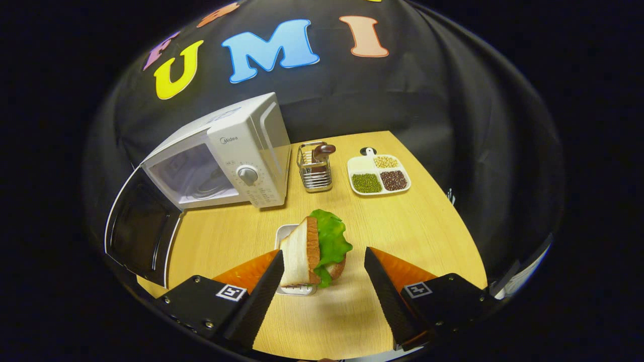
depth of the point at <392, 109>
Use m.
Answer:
approx. 0.569 m
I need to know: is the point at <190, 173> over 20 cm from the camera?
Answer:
yes
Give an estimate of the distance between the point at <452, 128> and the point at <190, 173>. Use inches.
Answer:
approx. 42.3 in
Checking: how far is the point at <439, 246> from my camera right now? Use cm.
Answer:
approx. 24.2 cm
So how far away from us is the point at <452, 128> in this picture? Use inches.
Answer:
approx. 20.0 in
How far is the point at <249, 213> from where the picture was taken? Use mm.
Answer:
approx. 388 mm
